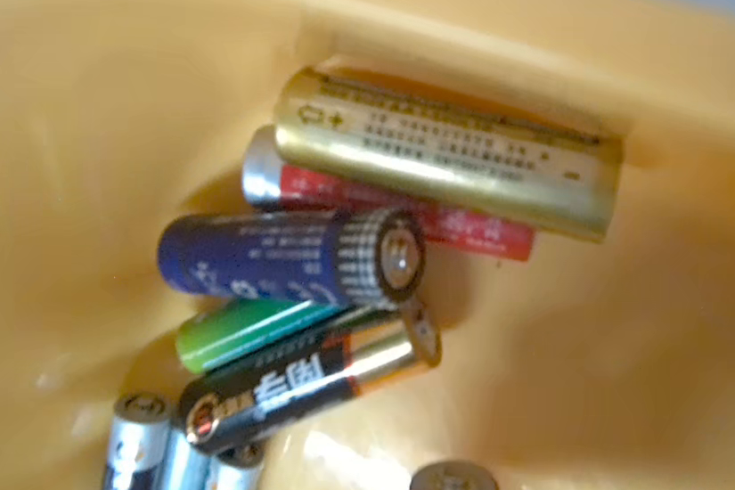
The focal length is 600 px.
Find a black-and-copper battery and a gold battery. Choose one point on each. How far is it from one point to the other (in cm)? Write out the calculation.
Black-and-copper battery: at (373, 347), depth ≈ 10.0 cm
Gold battery: at (516, 168), depth ≈ 8.4 cm
Difference in the image plane ≈ 3.4 cm
Depth difference = 10.0 − 8.4 = 1.6 cm
Total distance = √(difference in the image plane² + depth difference²) = √(3.4² + 1.6²) = 3.8 cm
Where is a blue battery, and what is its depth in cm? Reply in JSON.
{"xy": [338, 257], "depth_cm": 8.8}
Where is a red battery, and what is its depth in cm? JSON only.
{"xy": [278, 183], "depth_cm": 9.4}
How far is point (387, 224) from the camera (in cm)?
8.8
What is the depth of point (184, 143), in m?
0.096
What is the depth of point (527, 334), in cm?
10.4
